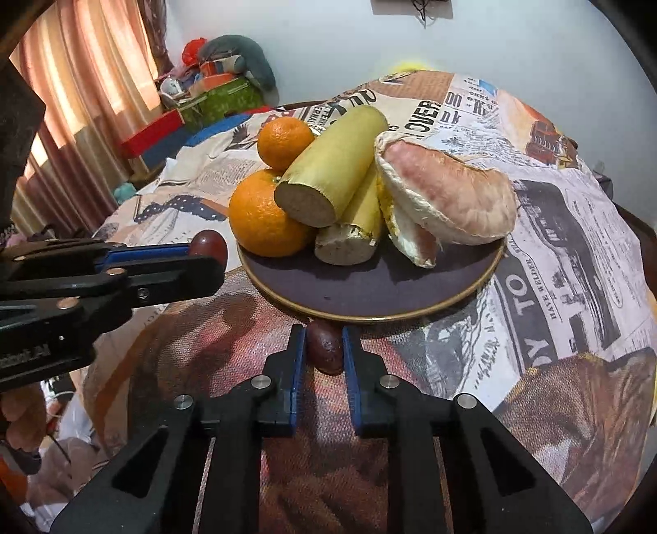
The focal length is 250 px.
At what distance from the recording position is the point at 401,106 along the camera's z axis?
0.377m

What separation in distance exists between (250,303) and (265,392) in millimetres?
80

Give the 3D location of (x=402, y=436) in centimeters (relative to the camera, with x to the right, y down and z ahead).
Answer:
(2.1, 4.3, 5.4)

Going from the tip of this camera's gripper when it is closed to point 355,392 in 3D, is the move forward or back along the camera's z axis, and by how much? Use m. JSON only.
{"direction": "back", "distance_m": 0.053}

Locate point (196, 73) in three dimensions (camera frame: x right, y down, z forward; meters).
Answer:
(-0.815, -1.309, 1.137)

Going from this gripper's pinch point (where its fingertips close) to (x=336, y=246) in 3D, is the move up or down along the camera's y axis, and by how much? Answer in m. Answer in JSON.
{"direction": "up", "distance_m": 0.051}

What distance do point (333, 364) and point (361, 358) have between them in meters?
0.023

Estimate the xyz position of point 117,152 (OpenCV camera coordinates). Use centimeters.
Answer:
(-133.2, -78.6, 112.1)

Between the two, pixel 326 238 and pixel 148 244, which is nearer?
pixel 326 238

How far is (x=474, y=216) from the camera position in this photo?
10.9 centimetres

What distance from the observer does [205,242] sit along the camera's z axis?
0.353ft

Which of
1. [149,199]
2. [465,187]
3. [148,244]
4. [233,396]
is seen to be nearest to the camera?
[233,396]

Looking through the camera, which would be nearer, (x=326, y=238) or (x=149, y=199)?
(x=326, y=238)

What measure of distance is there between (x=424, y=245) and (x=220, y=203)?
18.0cm

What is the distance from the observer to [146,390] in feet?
0.363

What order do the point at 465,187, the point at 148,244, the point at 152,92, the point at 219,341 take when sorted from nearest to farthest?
the point at 465,187 < the point at 219,341 < the point at 148,244 < the point at 152,92

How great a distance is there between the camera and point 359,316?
11.8cm

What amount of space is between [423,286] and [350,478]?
10.2 cm

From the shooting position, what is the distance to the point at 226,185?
0.242 meters

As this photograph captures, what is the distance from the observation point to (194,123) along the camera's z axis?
4.139 feet

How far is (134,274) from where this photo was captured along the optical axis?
0.076m

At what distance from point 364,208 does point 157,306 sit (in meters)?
0.155

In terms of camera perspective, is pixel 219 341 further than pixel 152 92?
No

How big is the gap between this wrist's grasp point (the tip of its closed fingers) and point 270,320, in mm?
32

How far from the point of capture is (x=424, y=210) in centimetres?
11.0

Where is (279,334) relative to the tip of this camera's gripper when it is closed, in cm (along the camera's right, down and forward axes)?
(-2.3, -0.4, 0.1)
